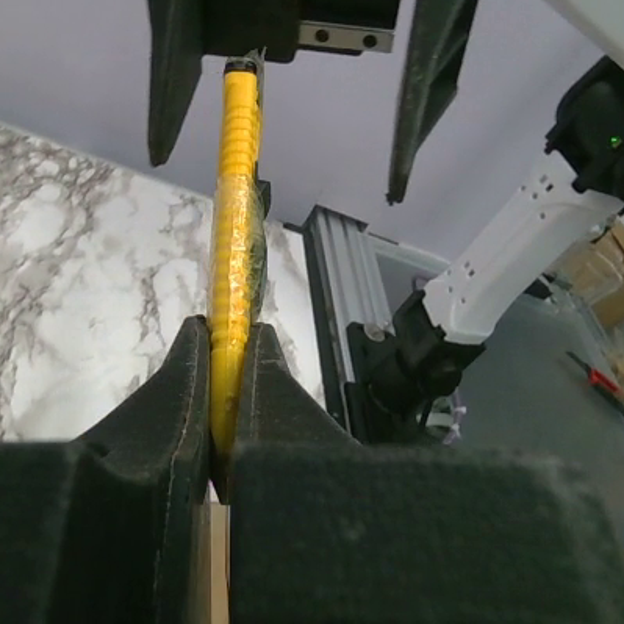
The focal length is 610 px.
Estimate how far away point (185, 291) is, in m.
0.671
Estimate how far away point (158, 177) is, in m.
0.831
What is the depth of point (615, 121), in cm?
43.3
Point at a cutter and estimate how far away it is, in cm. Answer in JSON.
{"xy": [233, 218], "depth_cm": 14.2}
